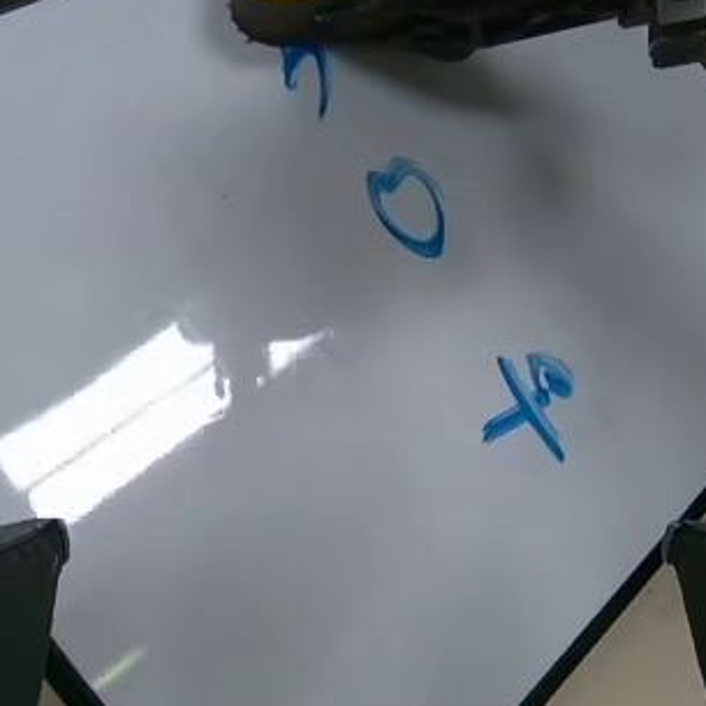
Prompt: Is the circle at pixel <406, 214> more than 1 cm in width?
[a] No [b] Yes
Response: b

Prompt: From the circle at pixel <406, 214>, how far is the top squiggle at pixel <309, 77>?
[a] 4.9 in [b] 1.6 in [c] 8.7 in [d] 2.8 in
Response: b

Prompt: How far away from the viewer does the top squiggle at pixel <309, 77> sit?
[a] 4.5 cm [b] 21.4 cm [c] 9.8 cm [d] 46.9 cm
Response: b

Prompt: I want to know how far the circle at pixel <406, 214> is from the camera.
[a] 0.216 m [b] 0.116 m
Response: a

